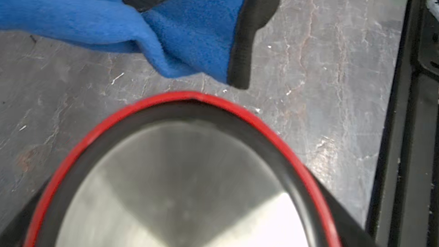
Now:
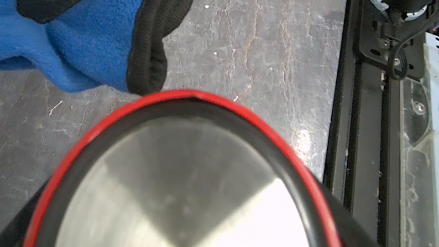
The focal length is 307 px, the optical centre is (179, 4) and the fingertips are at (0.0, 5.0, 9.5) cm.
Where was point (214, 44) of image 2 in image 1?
[268, 38]
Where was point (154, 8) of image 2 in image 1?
[256, 7]
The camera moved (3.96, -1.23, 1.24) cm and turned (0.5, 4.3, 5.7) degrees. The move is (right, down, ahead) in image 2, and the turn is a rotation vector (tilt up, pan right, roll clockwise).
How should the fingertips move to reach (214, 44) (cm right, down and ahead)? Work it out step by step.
Match in image 1: (268, 38)
Lens distortion: small
Without the rotation = (268, 38) rotated by (-0.5, -4.3, -5.7) degrees = (247, 32)
Parallax in x = 247 − 214 = 33 px
Pixels from centre = 247 − 179 = 68 px
Depth = (focal length × move right − pixels from centre × move ahead) ÷ parallax = (307 × 3.96 − 68 × 1.24) ÷ 33 = (1215.72 − 84.32) ÷ 33 = 1131.4 ÷ 33 = 34.3 cm
Right of the camera ≈ 3.9 cm
Down from the camera ≈ 4.2 cm
From the fingertips = (right, down, depth) − fingertips = (3.9, 4.2, 34.3) − (0.0, 5.0, 9.5) = (3.9, -0.8, 24.8) cm
Would the fingertips close on that exact spot? no
